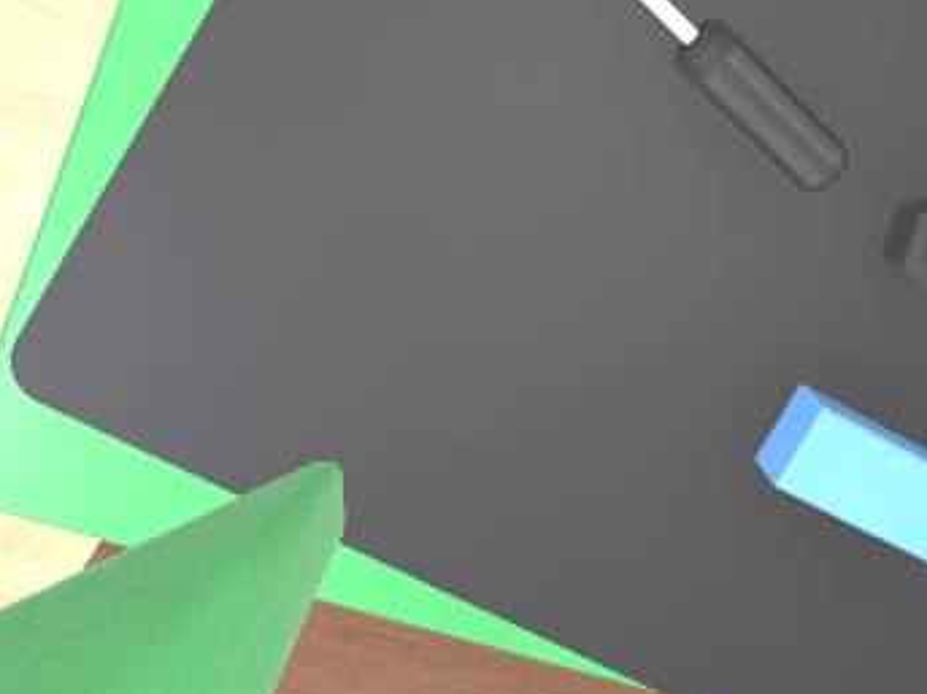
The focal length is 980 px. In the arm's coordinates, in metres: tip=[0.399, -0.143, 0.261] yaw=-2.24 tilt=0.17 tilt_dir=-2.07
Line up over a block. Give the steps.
Block: at (879, 482)
Going straight down, the gripper lands at: (519, 194)
Error right in the picture ~ 0.122 m
Error up in the picture ~ -0.098 m
Picture right, in the arm's axes = (cos(yaw), sin(yaw)) = (cos(-2.24), sin(-2.24)) = (-0.620, -0.784)
Picture up, in the arm's axes = (-sin(yaw), cos(yaw)) = (0.784, -0.620)
Move = error right * picture right + error up * picture up = 0.122 * (-0.620, -0.784) + (-0.098) * (0.784, -0.620) = (-0.152, -0.035) m
New position = tip + move = (0.399, -0.143) + (-0.152, -0.035) = (0.247, -0.178) m
Distance to move = sqrt((-0.152)**2 + (-0.035)**2) = 0.156 m
Lined up before moving (within 0.02 m)? 0.156 >= 0.02, so no
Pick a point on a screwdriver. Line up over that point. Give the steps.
Screwdriver: at (749, 93)
Going straight down, the gripper lands at: (519, 194)
Error right in the picture ~ 0.070 m
Error up in the picture ~ 0.035 m
Picture right, in the arm's axes = (cos(yaw), sin(yaw)) = (cos(-2.24), sin(-2.24)) = (-0.620, -0.784)
Picture up, in the arm's axes = (-sin(yaw), cos(yaw)) = (0.784, -0.620)
Move = error right * picture right + error up * picture up = 0.070 * (-0.620, -0.784) + 0.035 * (0.784, -0.620) = (-0.016, -0.077) m
New position = tip + move = (0.399, -0.143) + (-0.016, -0.077) = (0.383, -0.220) m
Distance to move = sqrt((-0.016)**2 + (-0.077)**2) = 0.079 m
Lined up before moving (within 0.02 m)? 0.079 >= 0.02, so no
